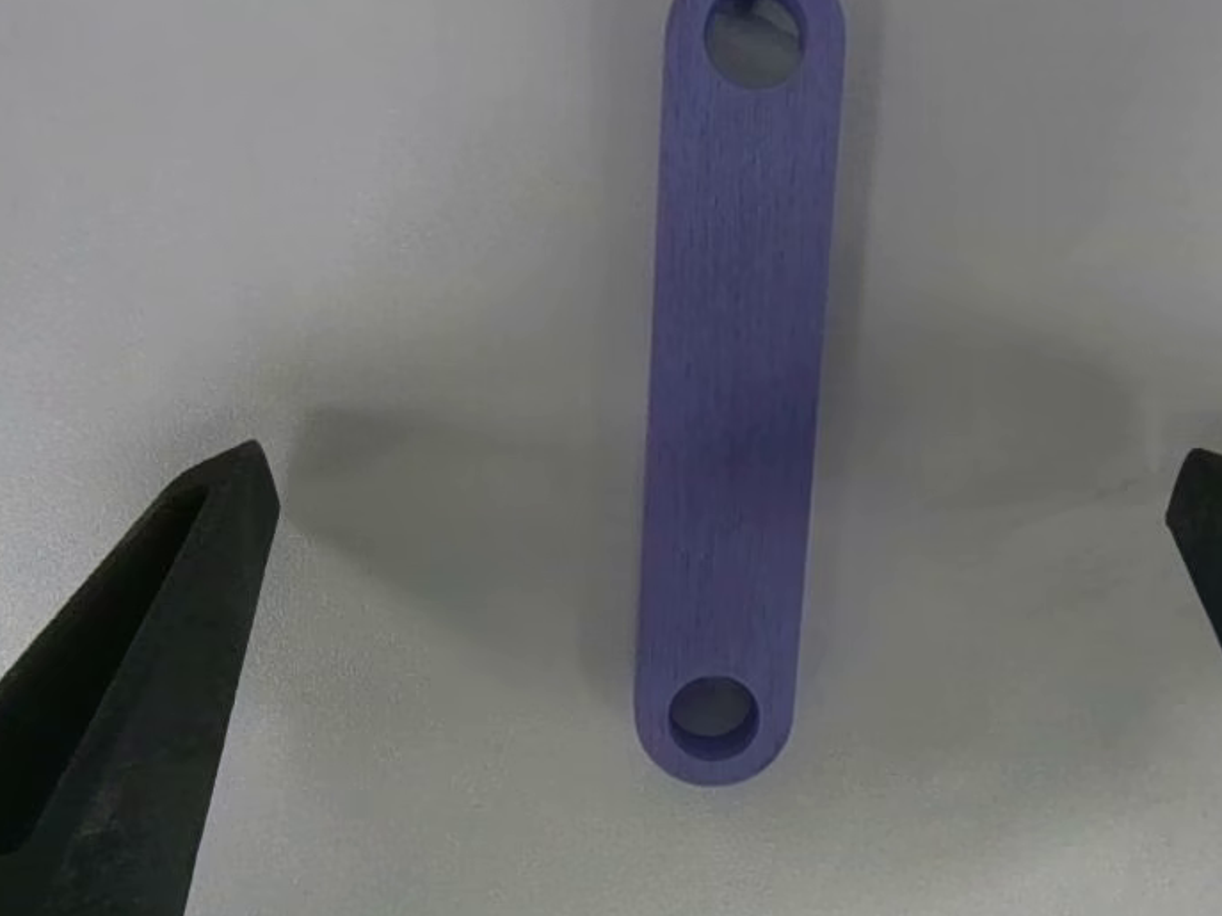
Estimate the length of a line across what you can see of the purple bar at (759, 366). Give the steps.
Real size ≈ 1.8 cm
Edges: (650, 359), (820, 370)
Size in pixels = sqrt((820 - 650)^2 + (370 - 359)^2) = 170 px
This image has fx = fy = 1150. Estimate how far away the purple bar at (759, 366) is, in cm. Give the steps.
Depth = focal length * real size / size in pixels = 1150 * 1.8 / 170 = 12.2 cm
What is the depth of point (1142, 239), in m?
0.126
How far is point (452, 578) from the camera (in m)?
0.134
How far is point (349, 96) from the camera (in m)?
0.123
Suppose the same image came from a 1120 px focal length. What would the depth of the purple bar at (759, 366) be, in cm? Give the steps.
Depth = focal length * real size / size in pixels = 1120 * 1.8 / 170 = 11.9 cm
